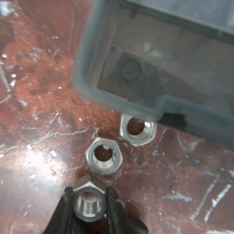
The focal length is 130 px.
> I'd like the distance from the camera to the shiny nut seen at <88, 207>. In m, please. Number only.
0.087
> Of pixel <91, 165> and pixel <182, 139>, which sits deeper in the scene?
pixel <182, 139>
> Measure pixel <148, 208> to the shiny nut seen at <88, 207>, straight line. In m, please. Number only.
0.050
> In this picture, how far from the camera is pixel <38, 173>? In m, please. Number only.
0.096
